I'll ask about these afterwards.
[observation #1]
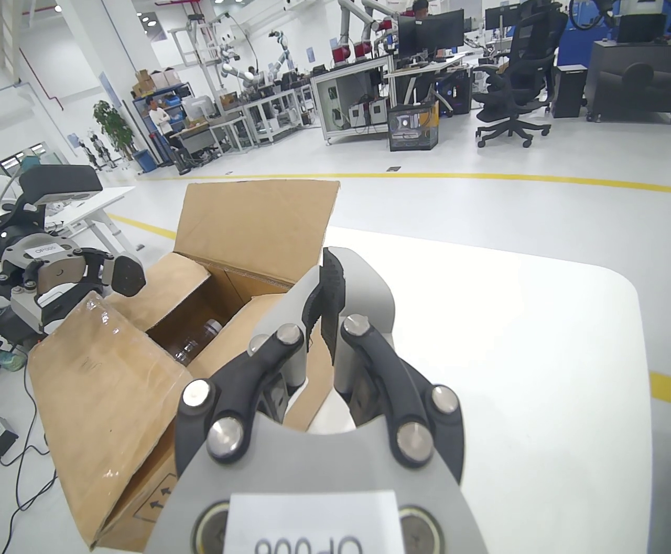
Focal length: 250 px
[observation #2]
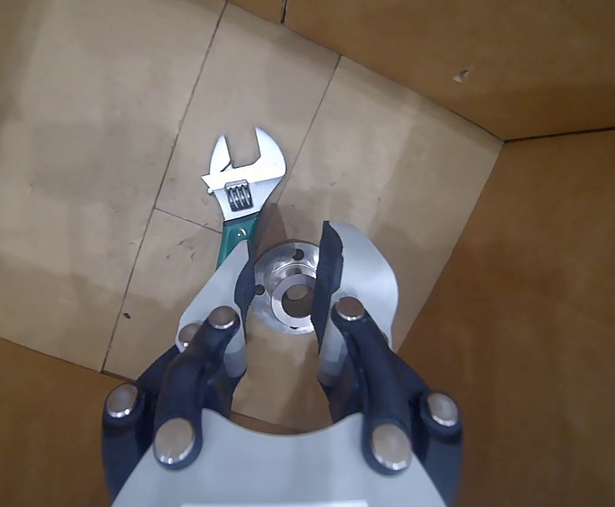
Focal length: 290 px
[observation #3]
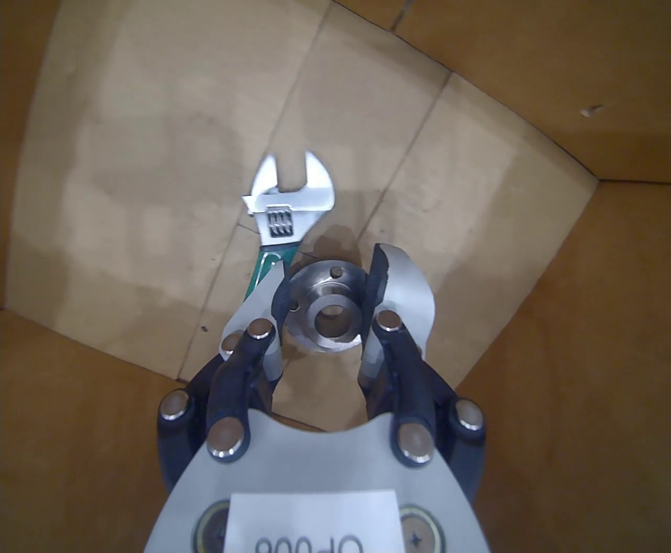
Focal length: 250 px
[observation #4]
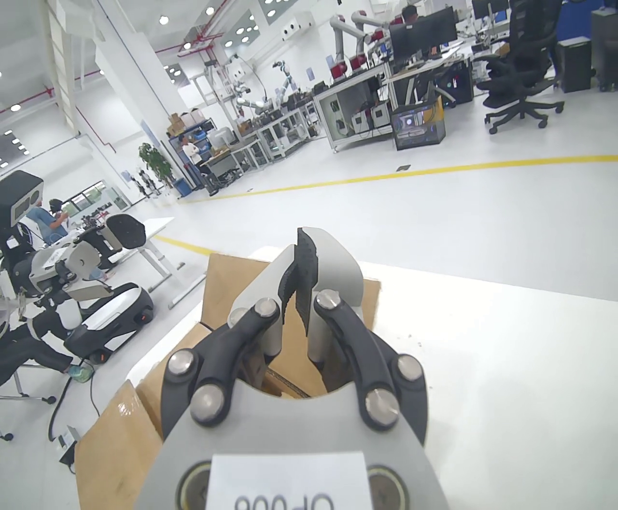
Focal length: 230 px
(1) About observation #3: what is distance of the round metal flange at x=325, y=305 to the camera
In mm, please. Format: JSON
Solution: {"result_mm": 123}
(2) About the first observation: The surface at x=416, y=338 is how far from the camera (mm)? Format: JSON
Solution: {"result_mm": 352}
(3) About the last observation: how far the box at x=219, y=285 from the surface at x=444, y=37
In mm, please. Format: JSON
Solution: {"result_mm": 3157}
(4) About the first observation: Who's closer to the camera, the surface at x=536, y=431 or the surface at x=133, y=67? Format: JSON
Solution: {"result": "surface at x=536, y=431"}
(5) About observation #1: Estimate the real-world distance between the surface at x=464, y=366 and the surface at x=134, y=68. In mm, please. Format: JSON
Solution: {"result_mm": 6009}
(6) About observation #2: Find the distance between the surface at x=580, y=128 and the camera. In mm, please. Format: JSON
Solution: {"result_mm": 119}
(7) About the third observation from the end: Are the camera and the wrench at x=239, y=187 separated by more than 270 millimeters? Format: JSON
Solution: {"result": false}
